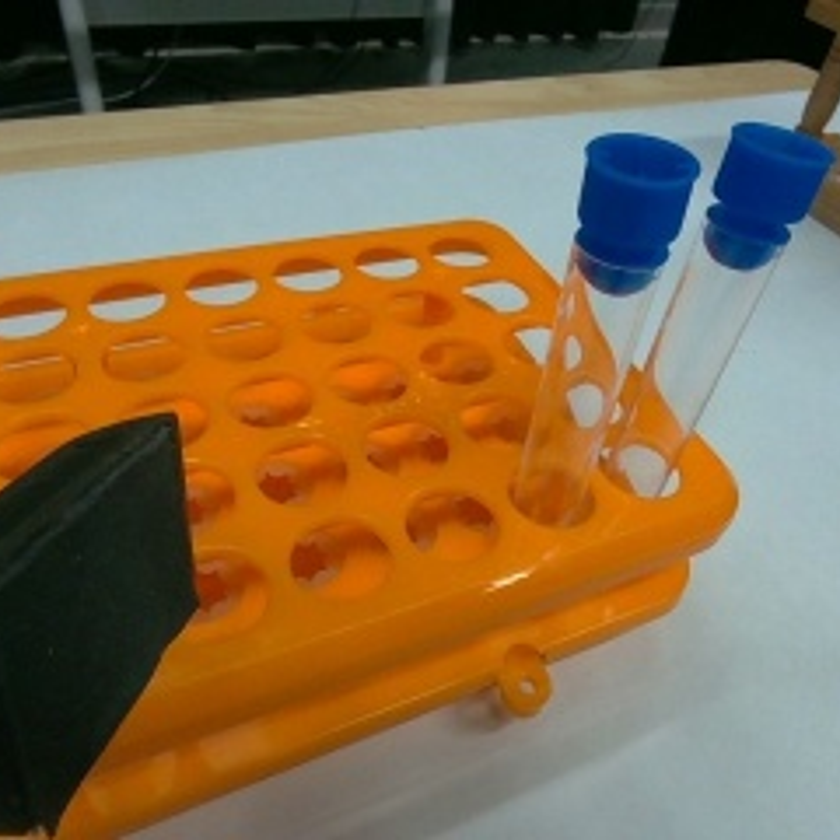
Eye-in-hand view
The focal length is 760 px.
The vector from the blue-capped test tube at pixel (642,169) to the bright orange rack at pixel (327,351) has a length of 9.2 cm.
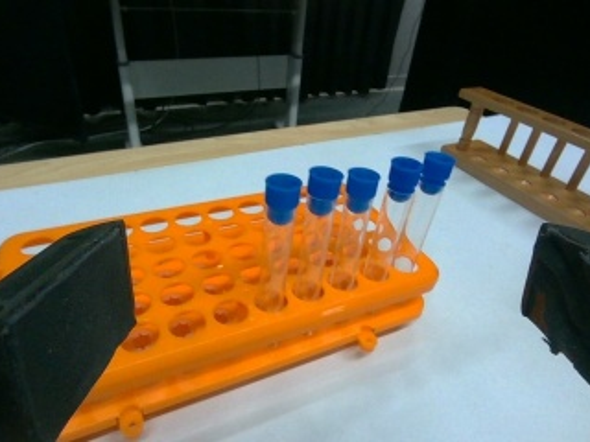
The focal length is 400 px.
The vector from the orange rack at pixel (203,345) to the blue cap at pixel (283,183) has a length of 8.6 cm.
